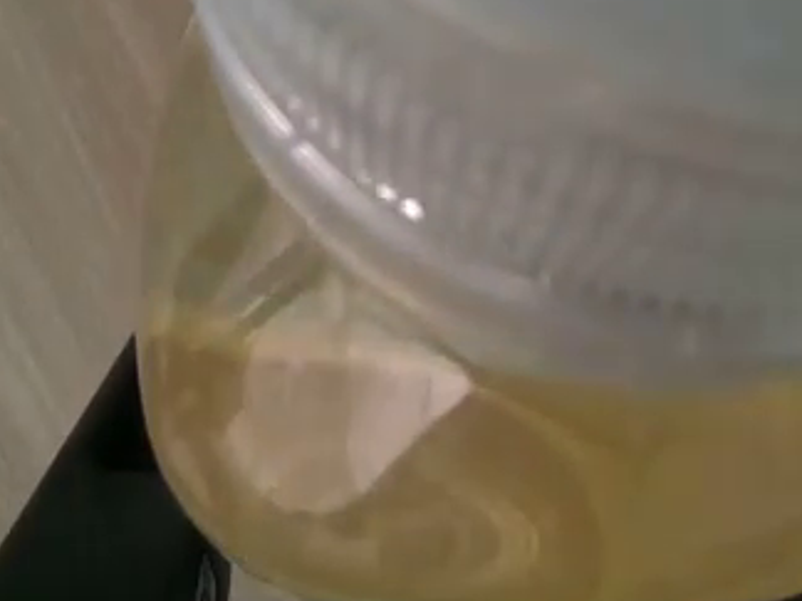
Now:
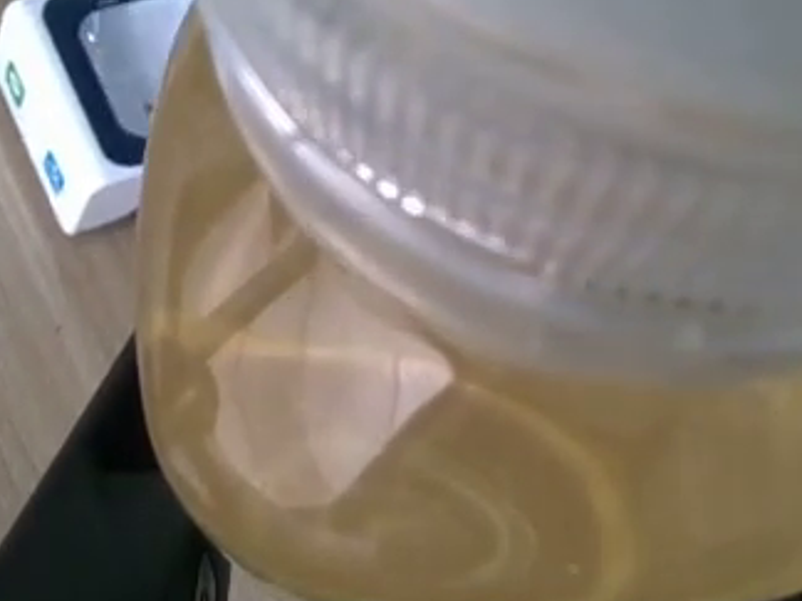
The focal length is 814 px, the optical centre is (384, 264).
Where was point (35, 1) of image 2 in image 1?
out of view
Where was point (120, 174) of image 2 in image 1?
out of view
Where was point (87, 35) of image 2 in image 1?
out of view
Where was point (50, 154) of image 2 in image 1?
out of view
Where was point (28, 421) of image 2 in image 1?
out of view
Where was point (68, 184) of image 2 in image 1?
out of view
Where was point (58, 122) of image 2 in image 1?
out of view
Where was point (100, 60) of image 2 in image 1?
out of view
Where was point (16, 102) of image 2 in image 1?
out of view
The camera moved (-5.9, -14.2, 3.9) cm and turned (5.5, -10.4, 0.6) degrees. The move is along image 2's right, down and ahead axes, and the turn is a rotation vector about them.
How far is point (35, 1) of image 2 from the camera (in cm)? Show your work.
Match in image 1: out of view, so can't triangulate
Depth by eye ≈ 34.6 cm
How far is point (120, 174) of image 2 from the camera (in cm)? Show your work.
Match in image 1: out of view, so can't triangulate
Depth by eye ≈ 33.8 cm
